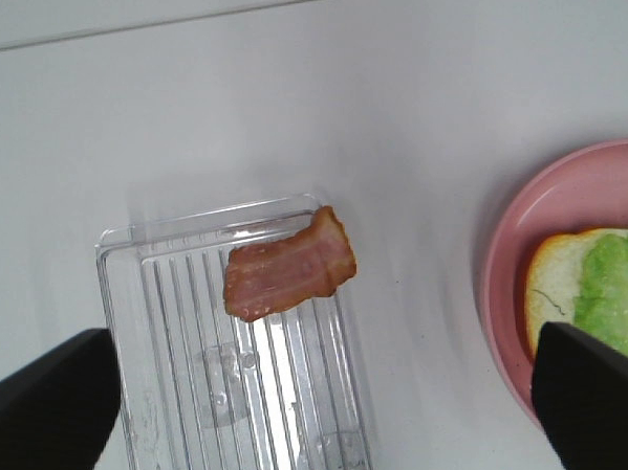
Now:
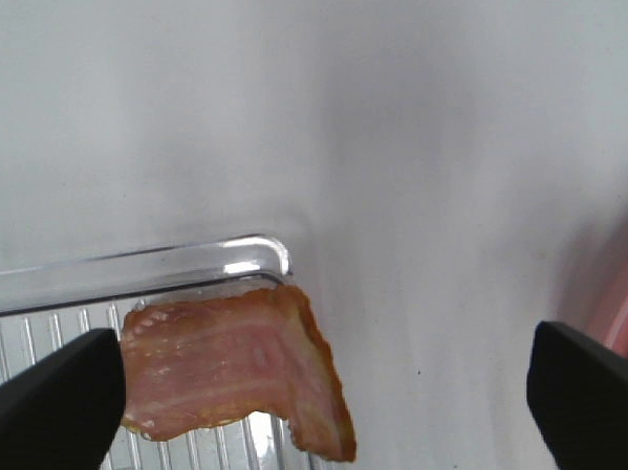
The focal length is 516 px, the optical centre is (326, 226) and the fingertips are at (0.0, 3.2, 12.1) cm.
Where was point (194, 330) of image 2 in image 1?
[269, 257]
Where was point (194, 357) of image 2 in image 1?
[270, 273]
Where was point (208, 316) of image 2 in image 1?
[276, 250]
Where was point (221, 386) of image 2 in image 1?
[286, 288]
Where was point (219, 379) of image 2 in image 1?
[284, 283]
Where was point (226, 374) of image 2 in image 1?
[288, 280]
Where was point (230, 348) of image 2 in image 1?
[289, 266]
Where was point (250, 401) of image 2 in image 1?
[302, 293]
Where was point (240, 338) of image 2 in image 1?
[295, 260]
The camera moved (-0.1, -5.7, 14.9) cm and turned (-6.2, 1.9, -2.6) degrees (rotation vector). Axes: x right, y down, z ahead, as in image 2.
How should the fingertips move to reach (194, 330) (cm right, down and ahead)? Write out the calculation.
Match in image 1: (269, 257)
Lens distortion: small
Without the rotation = (269, 257) rotated by (6.2, -1.9, 2.6) degrees = (252, 198)
Disparity in y = 198 - 330 = -132 px
Pixels from centre = 198 - 226 = -28 px
Depth = (focal length × move down - pixels from centre × move ahead) / disparity = (516 × (-5.7) - (-28) × 14.9) / (-132) = (-2941.2 - (-417.2)) / (-132) = -2524 / (-132) = 19.1 cm
Right of the camera = (x - centre x) × depth / focal length = (194 - 326) × 19.1 / 516 = -4.9 cm
Down from the camera = (y - centre y) × depth / focal length = (330 - 226) × 19.1 / 516 = 3.8 cm
Offset = (right, down, depth) - fingertips = (-4.9, 3.8, 19.1) - (0.0, 3.2, 12.1) = (-4.9, 0.6, 7.0) cm
Between the fingers? no
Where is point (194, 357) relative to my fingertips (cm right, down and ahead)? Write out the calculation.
Match in image 1: (270, 273)
Lens distortion: small
Without the rotation = (270, 273) rotated by (6.2, -1.9, 2.6) degrees = (252, 214)
Disparity in y = 214 - 357 = -143 px
Pixels from centre = 214 - 226 = -12 px
Depth = (focal length × move down - pixels from centre × move ahead) / disparity = (516 × (-5.7) - (-12) × 14.9) / (-143) = (-2941.2 - (-178.8)) / (-143) = -2762.4 / (-143) = 19.3 cm
Right of the camera = (x - centre x) × depth / focal length = (194 - 326) × 19.3 / 516 = -4.9 cm
Down from the camera = (y - centre y) × depth / focal length = (357 - 226) × 19.3 / 516 = 4.9 cm
Offset = (right, down, depth) - fingertips = (-4.9, 4.9, 19.3) - (0.0, 3.2, 12.1) = (-4.9, 1.7, 7.2) cm
Between the fingers? no
